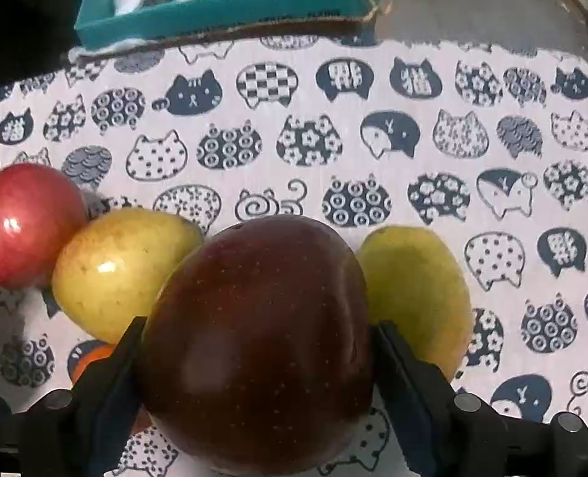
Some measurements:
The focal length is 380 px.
Q1. From where this photo was taken, how far away is pixel (435, 296)?
(A) 0.051 m
(B) 0.143 m
(C) 0.085 m
(D) 0.030 m
A1. (B) 0.143 m

Q2. From where this photo was taken, how far away is pixel (311, 117)?
(A) 0.137 m
(B) 0.241 m
A2. (B) 0.241 m

Q3. From where this photo was taken, how far away is pixel (350, 354)?
(A) 0.093 m
(B) 0.020 m
(C) 0.044 m
(D) 0.198 m
A3. (A) 0.093 m

